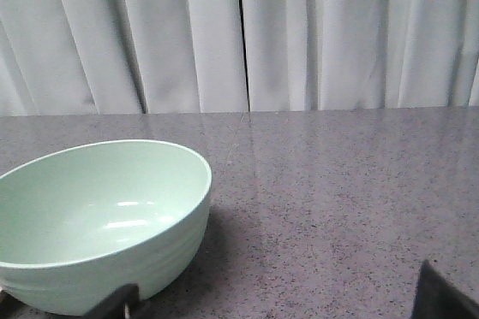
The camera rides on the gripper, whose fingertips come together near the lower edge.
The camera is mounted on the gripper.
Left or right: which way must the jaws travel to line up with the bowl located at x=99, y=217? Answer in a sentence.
To line up with the bowl located at x=99, y=217, the gripper must shift left.

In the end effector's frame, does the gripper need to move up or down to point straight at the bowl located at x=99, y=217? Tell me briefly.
It's down.

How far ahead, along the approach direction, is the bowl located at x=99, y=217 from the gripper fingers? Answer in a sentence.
The approach depth from the fingertips to the bowl located at x=99, y=217 is about 0.309 m.

